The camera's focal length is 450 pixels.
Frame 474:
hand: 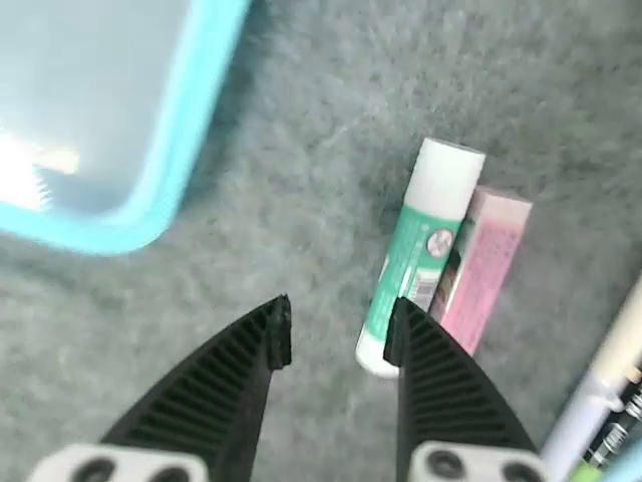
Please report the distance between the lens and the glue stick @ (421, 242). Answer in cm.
14.4 centimeters

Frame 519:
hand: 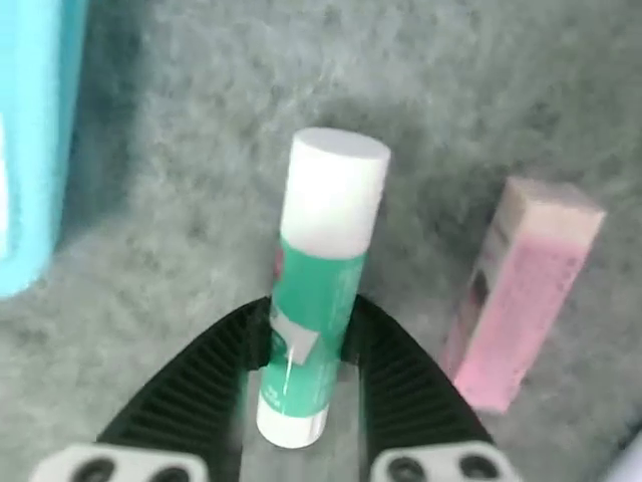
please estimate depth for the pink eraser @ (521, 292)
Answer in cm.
10.4 centimeters

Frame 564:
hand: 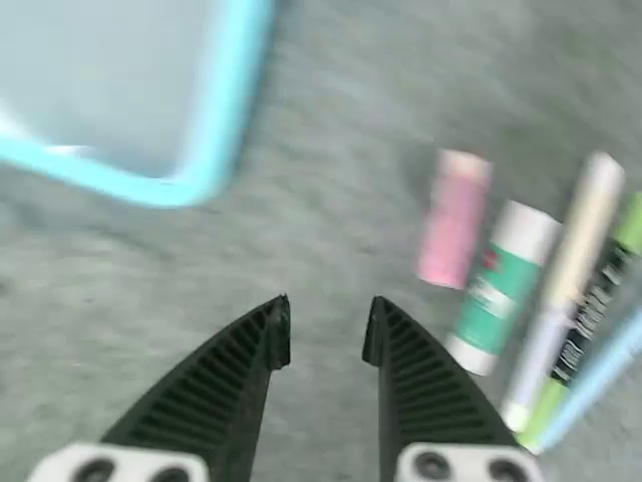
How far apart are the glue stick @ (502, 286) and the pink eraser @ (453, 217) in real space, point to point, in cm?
4.1 centimeters

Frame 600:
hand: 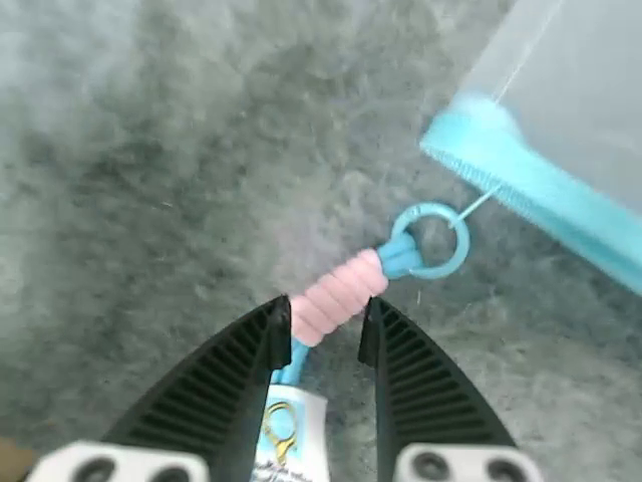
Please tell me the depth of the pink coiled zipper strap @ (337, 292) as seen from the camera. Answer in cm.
14.5 centimeters

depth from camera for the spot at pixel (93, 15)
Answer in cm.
14.7 centimeters

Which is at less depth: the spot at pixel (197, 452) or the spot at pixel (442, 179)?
the spot at pixel (197, 452)

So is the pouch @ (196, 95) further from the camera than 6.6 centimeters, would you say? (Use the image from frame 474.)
yes

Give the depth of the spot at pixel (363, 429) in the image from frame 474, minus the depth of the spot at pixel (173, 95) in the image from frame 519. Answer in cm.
8.8 centimeters

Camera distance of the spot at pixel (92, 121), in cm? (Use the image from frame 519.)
10.7 centimeters

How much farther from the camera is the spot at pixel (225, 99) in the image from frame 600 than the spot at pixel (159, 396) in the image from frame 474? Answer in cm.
5.6 centimeters

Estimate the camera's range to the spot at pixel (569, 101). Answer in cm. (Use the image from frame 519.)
9.9 centimeters

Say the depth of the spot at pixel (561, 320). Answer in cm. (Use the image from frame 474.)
17.7 centimeters

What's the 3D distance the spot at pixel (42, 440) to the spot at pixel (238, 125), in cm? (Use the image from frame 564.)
18.9 centimeters

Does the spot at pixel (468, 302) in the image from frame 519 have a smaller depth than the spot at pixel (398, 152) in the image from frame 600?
yes

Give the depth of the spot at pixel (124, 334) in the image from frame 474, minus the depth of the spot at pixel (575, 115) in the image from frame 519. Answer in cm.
7.3 centimeters

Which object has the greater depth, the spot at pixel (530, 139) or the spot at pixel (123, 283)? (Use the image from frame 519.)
the spot at pixel (123, 283)

